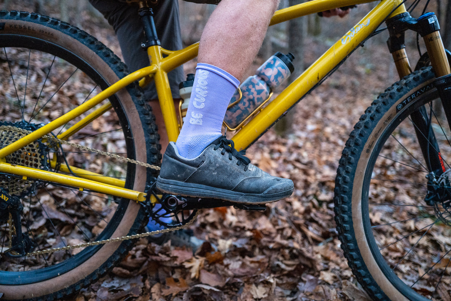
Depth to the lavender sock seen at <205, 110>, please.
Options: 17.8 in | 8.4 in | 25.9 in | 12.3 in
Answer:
25.9 in
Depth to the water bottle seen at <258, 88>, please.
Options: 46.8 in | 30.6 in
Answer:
30.6 in
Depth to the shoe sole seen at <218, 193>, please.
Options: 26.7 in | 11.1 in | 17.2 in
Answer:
26.7 in
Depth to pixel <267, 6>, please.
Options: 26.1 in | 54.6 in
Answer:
26.1 in
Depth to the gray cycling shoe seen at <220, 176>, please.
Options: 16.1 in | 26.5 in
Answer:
26.5 in
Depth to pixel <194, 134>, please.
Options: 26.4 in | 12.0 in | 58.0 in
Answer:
26.4 in
